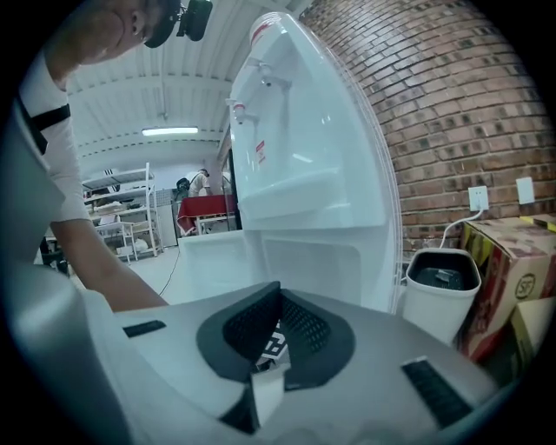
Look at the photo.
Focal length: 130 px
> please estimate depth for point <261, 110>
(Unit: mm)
229 millimeters
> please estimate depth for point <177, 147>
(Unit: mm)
2739 millimeters
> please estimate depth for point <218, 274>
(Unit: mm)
375 millimeters
